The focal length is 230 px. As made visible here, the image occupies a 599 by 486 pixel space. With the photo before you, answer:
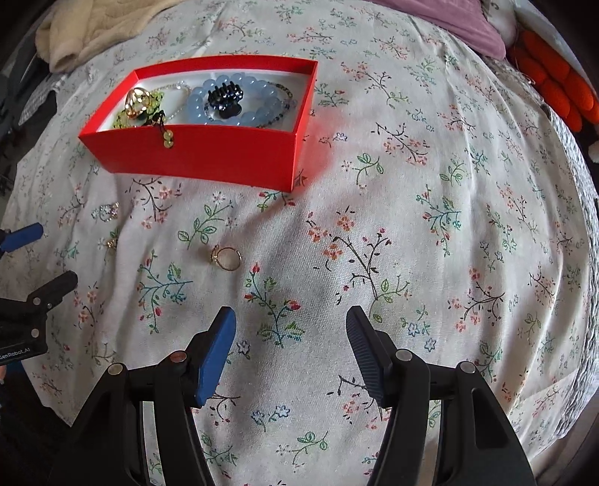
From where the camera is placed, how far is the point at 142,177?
0.512 feet

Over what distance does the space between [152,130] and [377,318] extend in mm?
184

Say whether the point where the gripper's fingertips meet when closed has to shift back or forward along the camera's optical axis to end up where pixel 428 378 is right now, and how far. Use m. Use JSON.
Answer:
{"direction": "back", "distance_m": 0.071}

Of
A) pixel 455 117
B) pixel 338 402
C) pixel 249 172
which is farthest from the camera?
pixel 455 117

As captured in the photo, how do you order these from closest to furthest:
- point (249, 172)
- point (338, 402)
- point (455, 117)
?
point (338, 402), point (249, 172), point (455, 117)

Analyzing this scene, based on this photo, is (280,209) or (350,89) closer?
(280,209)

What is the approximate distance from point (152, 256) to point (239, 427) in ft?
0.431

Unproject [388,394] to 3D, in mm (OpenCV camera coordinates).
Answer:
(31, 46, 60)

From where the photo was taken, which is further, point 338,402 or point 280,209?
point 280,209

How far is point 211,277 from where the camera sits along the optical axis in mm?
144

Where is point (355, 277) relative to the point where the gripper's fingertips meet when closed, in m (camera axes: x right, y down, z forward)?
(0.038, -0.021, 0.012)

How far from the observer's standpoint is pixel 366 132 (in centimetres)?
17.0

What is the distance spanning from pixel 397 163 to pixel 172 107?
0.187 meters

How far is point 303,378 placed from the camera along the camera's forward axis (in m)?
0.123

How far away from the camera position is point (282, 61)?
0.133 meters

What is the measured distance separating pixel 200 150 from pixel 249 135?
3.8 cm

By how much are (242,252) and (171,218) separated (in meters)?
0.063

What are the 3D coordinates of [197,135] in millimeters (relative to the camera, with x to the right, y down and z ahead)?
(-55, -67, 112)

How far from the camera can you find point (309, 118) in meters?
0.172

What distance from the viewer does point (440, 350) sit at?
0.415 feet

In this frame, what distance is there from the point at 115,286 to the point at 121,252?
0.027 metres

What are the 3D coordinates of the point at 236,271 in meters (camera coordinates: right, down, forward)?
(-0.036, 0.012, 0.145)

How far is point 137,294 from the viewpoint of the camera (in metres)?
0.134

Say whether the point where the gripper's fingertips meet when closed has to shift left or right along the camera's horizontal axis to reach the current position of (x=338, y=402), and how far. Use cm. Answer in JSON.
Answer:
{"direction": "right", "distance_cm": 2.7}

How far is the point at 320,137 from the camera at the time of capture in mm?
166

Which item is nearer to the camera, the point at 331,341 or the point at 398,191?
the point at 331,341

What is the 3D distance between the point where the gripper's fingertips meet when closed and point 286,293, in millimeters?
17
